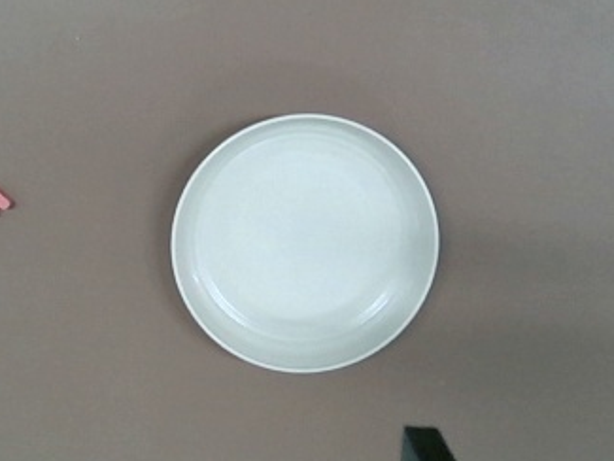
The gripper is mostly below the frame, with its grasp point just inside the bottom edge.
- Which way is the beige plate near column 305, row 244 from the fingertips, left or right, and how far (centimetres)? Roughly is fine. Just the number. Use signs: + is left.
= -6
- From the fingertips, how far forward (along the gripper axis) is the beige plate near column 305, row 244 (centimetres)? Roughly is fine. Just the number.
= 40
